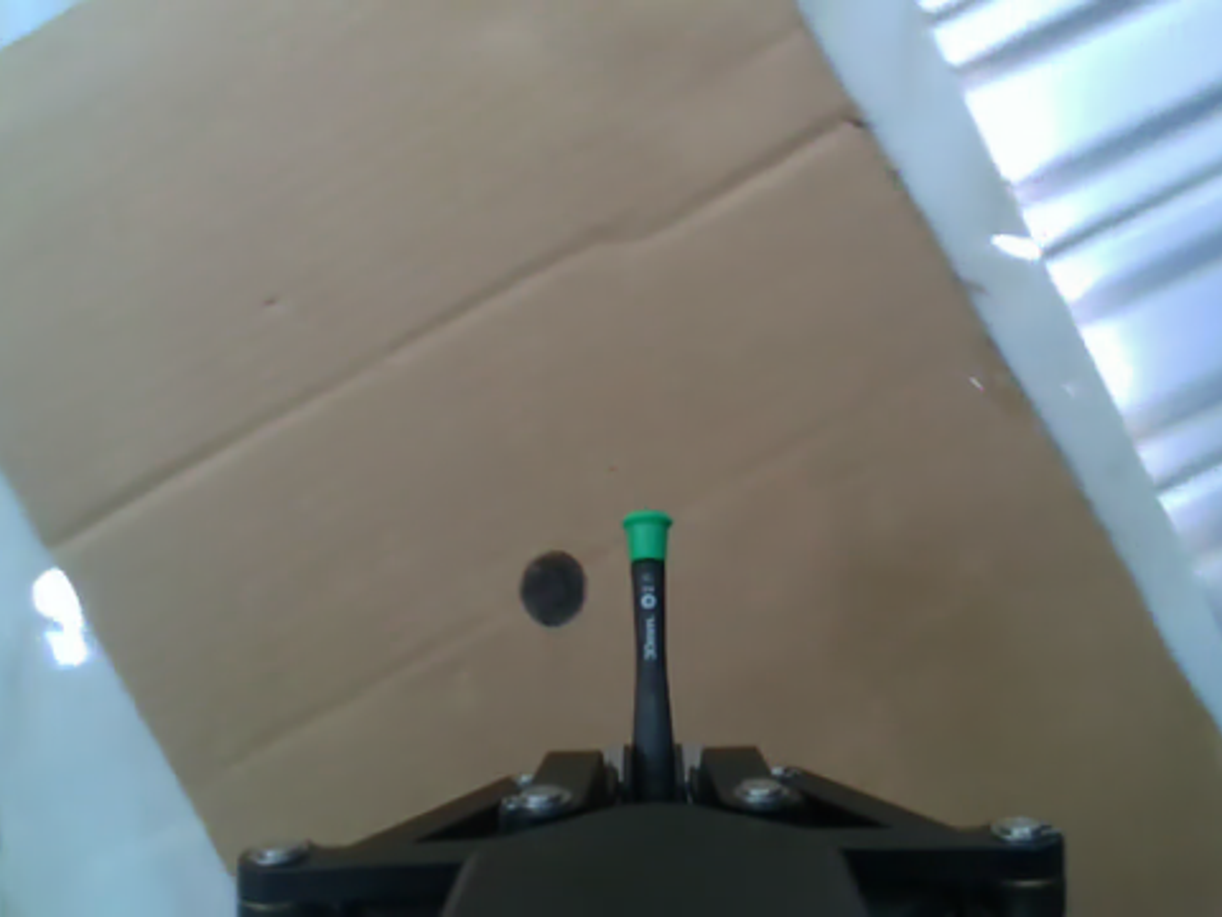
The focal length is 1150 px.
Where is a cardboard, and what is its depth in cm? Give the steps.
Position in the image: (400, 284)
Endpoints: (172, 760), (967, 303)
Span in pixels = √((967 − 172)² + (760 − 303)²) = 917 px
Physical span ≈ 28.7 cm
Depth = focal length × physical span / span in pixels = 1150 × 28.7 / 917 = 36.0 cm
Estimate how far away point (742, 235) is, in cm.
35.5
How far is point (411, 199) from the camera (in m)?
0.357
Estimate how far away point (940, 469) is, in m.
0.355
